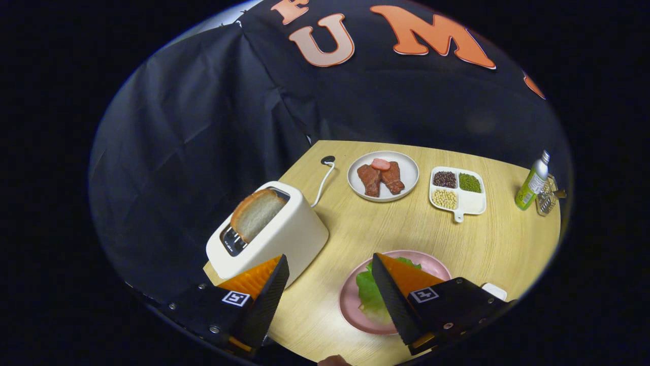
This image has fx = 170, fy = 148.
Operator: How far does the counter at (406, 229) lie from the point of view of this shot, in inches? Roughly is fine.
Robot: 13
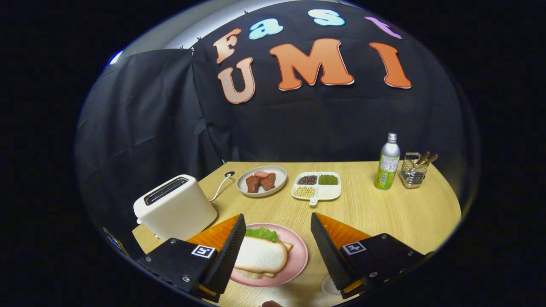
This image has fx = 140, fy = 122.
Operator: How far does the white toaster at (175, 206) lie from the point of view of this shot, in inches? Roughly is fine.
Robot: 10
